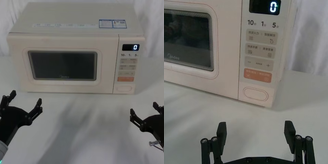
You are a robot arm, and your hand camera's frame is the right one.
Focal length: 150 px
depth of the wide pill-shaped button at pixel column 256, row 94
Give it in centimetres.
Somewhere near 32.2 centimetres.

